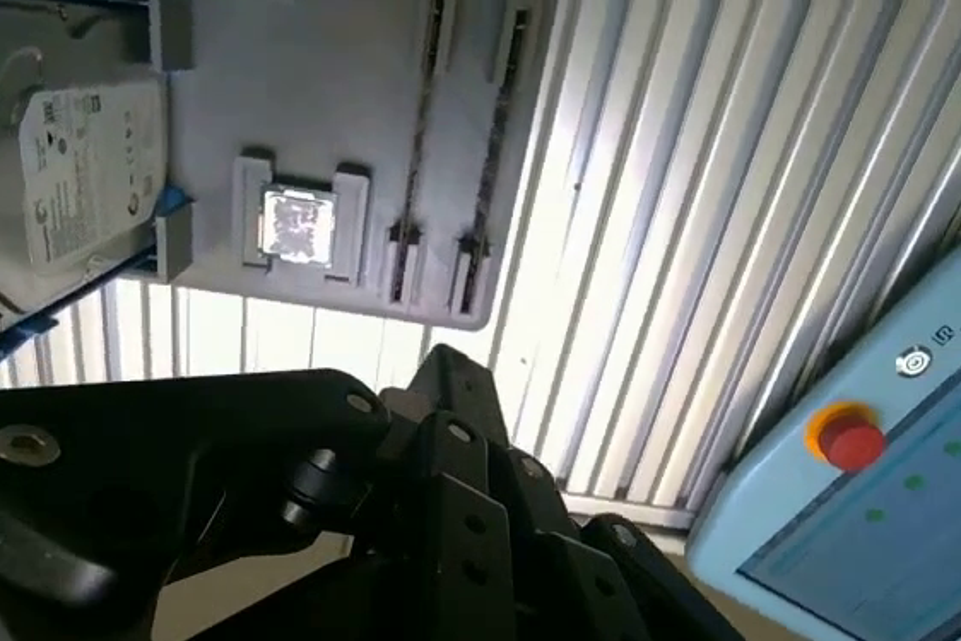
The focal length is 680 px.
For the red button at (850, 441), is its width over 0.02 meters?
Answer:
yep
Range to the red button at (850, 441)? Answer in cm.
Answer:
Looks like 35 centimeters.
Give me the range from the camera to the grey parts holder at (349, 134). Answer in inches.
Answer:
Roughly 13 inches from the viewpoint.
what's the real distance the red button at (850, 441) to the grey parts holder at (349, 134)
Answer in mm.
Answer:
Estimated: 298 millimeters.
